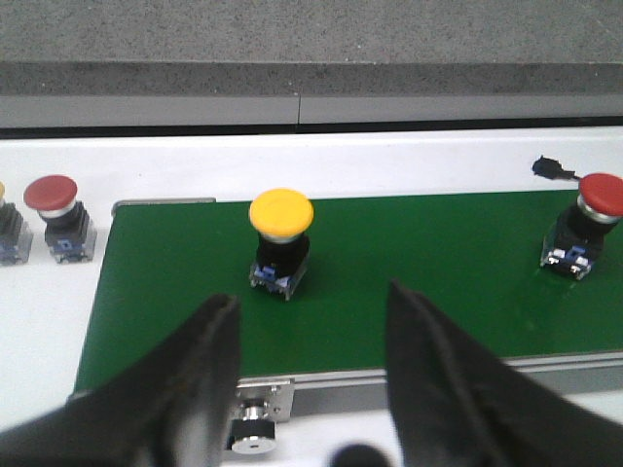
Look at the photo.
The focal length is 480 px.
- If a cloth were dragged sideways across the view toward the left, which would be the final one it met, the red button near (x=53, y=192) or the yellow button near (x=282, y=211)?
= the red button
- Which side edge, right or left, would the red button near (x=53, y=192) leave the frame through if it took the shortest horizontal path out?
= left
